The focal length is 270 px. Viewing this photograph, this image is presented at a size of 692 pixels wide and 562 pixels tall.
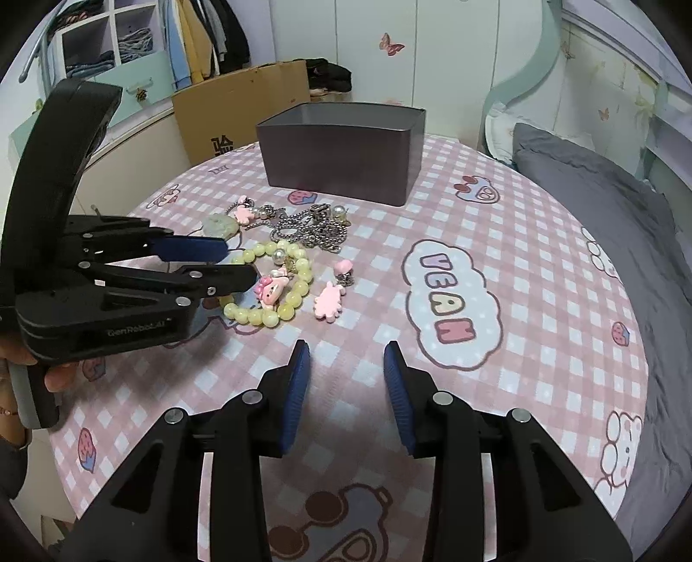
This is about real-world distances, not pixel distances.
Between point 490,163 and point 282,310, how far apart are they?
0.31 meters

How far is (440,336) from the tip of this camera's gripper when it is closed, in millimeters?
51

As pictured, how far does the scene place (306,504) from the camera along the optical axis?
3.29 inches

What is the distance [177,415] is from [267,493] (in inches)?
2.51

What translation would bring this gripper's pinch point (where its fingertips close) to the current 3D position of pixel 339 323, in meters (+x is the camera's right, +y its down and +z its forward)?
(-0.004, -0.014, 0.016)

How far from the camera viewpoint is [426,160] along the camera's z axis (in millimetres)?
276

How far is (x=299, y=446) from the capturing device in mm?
102

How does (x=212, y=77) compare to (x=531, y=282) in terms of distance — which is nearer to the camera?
(x=531, y=282)

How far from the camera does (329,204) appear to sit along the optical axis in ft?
0.70

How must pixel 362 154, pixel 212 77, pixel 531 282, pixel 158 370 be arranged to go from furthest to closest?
pixel 212 77
pixel 362 154
pixel 531 282
pixel 158 370

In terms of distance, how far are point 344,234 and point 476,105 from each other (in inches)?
53.53

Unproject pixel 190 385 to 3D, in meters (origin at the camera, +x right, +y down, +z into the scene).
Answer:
(-0.084, 0.057, 0.121)

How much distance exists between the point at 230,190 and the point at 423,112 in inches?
8.31

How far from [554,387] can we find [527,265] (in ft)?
0.31

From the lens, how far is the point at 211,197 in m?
0.25

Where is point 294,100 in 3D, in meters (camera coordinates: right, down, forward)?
(-0.179, -0.650, 0.786)

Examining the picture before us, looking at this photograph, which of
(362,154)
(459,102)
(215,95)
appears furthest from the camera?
(459,102)

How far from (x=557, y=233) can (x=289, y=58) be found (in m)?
1.51

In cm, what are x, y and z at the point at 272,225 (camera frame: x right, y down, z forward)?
(-5.7, -4.5, 20.5)

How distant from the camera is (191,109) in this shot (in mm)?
694

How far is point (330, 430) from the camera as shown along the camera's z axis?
0.11 m

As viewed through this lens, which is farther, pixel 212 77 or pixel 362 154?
pixel 212 77

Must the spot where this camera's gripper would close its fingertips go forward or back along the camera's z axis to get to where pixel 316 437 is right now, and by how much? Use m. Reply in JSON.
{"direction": "back", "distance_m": 0.024}

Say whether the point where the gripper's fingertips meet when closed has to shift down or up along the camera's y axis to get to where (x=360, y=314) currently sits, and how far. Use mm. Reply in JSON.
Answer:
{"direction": "up", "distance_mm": 19}

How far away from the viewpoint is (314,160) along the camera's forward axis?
212 mm

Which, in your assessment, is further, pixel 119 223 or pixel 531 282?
pixel 531 282

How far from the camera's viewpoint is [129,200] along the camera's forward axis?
687 mm
